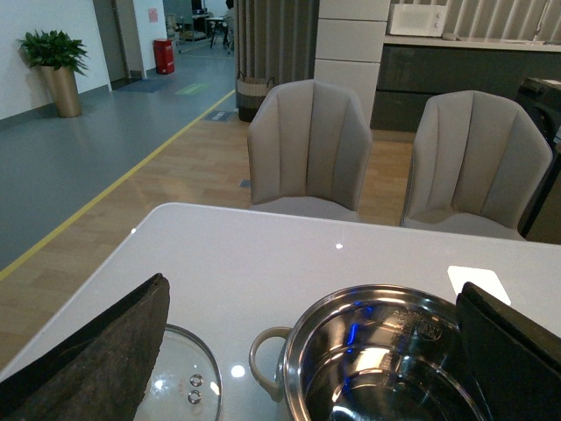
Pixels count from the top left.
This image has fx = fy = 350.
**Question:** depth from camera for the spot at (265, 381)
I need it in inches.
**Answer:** 13.7 in

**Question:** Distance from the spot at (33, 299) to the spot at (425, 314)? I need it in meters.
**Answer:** 1.802 m

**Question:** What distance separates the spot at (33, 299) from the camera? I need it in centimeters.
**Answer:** 160.8 cm

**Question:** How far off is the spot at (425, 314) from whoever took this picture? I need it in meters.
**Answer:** 0.396 m

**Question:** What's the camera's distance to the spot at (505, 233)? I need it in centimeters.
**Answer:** 132.2 cm

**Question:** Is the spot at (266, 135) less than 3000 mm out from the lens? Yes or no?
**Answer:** Yes

